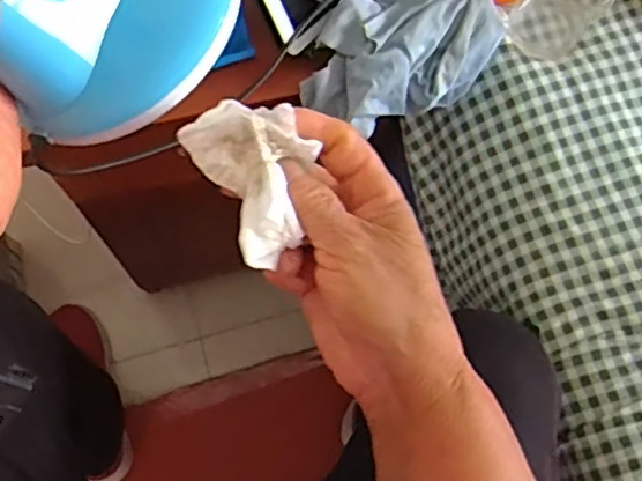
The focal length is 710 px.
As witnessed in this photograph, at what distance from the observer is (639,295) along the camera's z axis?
1.876 feet

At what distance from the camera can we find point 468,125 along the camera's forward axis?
636 millimetres

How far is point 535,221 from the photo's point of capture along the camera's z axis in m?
0.598

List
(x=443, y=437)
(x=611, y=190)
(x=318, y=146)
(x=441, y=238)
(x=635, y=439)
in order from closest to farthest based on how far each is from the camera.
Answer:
(x=443, y=437) → (x=318, y=146) → (x=635, y=439) → (x=611, y=190) → (x=441, y=238)

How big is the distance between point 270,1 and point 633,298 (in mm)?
369

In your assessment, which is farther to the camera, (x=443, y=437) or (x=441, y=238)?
(x=441, y=238)

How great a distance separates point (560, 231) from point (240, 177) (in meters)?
0.356

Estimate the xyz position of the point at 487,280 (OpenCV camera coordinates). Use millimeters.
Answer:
(146, 35, 625)

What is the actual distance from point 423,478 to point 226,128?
0.176 meters

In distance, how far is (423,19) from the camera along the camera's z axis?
56.6 cm

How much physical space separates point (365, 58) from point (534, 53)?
0.175m

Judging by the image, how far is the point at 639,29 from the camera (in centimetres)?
64.9

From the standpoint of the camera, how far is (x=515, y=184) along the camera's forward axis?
0.610 metres

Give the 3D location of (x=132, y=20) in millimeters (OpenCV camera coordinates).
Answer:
(-98, -115, 363)

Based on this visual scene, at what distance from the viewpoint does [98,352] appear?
97.9 centimetres

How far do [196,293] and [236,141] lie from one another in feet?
2.433

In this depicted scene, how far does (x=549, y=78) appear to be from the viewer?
0.625 m

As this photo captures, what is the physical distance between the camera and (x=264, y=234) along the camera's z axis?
1.031 ft

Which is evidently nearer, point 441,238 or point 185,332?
point 441,238

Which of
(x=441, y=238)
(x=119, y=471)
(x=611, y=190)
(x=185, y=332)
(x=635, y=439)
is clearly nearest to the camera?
(x=635, y=439)

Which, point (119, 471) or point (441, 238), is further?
point (119, 471)

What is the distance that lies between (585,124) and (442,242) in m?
0.166

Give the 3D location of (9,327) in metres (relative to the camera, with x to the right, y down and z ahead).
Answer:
(-0.263, 0.074, 0.593)
